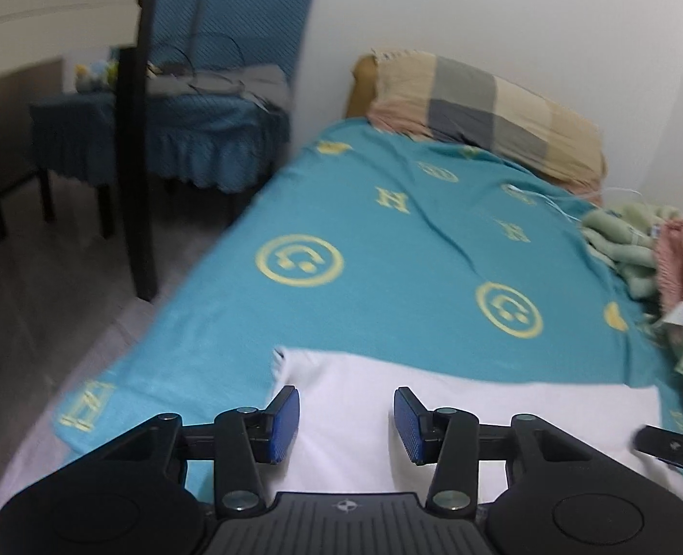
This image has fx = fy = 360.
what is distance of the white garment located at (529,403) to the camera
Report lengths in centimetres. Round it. 19cm
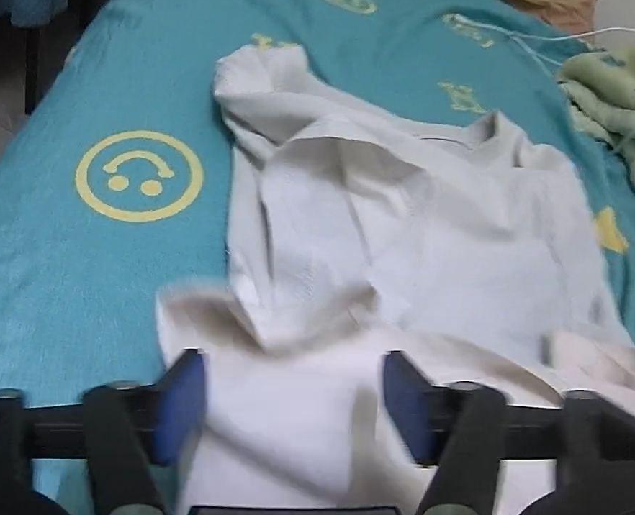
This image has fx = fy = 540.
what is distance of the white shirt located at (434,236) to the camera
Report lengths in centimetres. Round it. 30cm
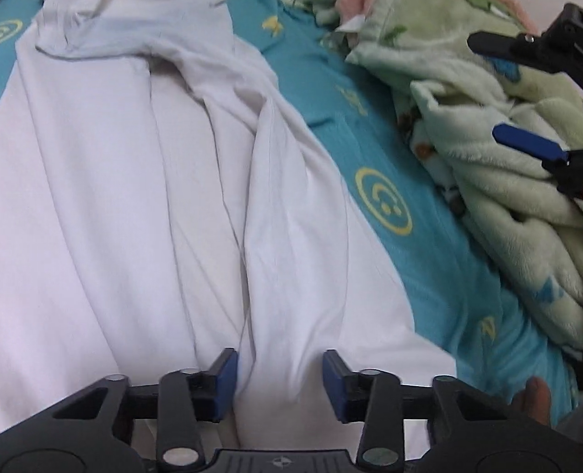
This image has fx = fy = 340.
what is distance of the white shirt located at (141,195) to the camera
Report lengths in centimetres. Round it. 17cm
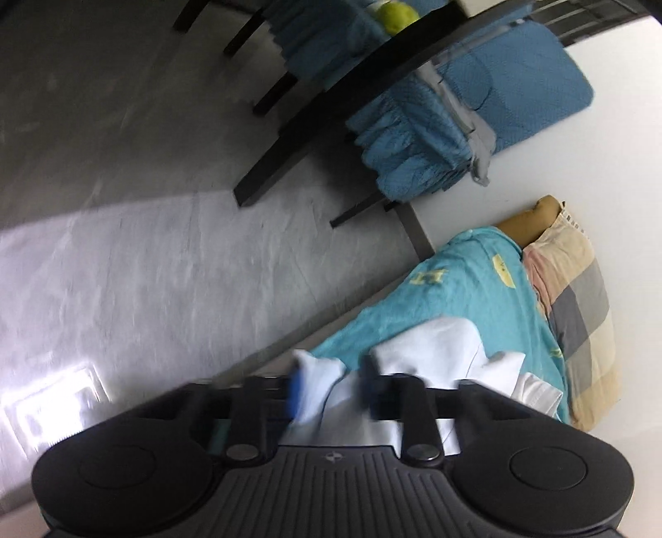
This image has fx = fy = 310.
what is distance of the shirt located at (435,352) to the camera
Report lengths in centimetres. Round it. 18cm
